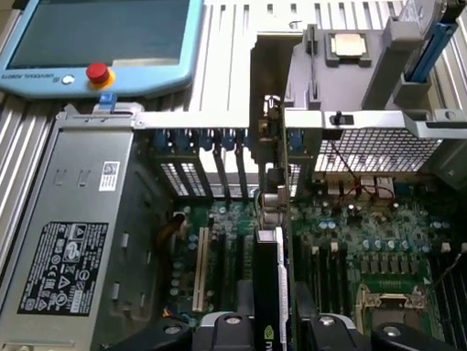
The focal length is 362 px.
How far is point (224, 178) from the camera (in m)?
0.380
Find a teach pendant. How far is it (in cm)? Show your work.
Location: (98, 33)
Edges: (7, 43), (198, 39)
Apparent size = sqrt((198 - 7)**2 + (43 - 39)**2) = 191 px
True size ~ 30.5 cm
Depth = focal length * true size / apparent size = 362 * 30.5 / 191 = 57.8 cm
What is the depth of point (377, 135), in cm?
33.0
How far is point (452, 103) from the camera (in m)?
0.499
